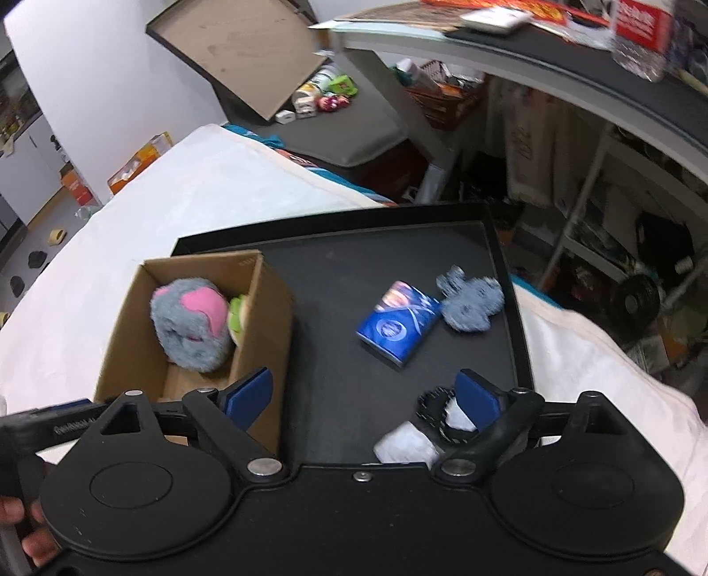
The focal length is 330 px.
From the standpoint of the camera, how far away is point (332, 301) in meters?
0.35

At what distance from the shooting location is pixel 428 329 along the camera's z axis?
0.32 metres

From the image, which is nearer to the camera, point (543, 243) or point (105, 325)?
point (105, 325)

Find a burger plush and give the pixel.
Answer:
[236,319]

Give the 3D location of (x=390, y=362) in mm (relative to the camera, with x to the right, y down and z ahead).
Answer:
(25, 65, 307)

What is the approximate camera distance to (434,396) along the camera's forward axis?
0.27m

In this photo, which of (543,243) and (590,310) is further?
(543,243)

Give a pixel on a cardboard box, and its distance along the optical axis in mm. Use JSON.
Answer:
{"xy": [132, 310], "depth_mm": 274}

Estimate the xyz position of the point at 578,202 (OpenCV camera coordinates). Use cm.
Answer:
(40.2, -17.0, 50.7)

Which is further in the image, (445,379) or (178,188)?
(178,188)

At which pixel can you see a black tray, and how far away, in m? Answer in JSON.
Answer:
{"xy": [354, 265], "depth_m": 0.371}

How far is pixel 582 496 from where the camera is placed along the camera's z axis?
4.1 cm

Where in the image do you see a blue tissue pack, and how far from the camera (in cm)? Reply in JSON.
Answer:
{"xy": [398, 328], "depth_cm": 29.9}

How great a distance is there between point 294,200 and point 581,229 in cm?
55.3

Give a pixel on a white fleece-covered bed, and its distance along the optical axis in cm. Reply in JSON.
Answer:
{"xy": [199, 186], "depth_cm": 52.3}

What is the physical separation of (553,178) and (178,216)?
679 millimetres

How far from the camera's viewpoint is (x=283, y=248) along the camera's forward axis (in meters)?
0.40

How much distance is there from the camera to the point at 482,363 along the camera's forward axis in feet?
0.96

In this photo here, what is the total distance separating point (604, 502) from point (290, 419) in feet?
0.94

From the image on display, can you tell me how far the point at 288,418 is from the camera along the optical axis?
29.0 centimetres

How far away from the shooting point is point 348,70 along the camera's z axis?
369 millimetres

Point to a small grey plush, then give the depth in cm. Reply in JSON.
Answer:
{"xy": [468, 305], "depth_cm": 30.5}

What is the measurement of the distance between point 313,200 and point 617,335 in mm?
621
